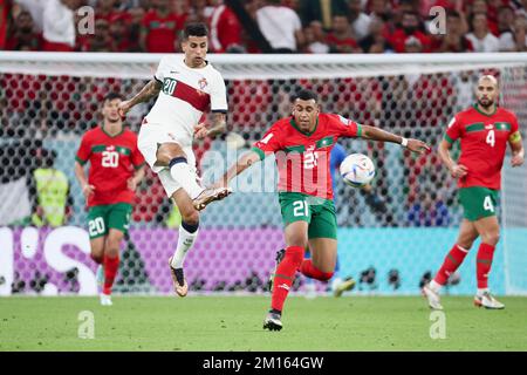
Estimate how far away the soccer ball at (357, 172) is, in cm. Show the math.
Opposite edges: (339, 169), (375, 169)
Actual size ≈ 29.3 cm
Size in pixels = 375 - 339 = 36 px
Focal length ≈ 1170 px
Depth = focal length × actual size / size in pixels = 1170 × 29.3 / 36 = 952.2 cm
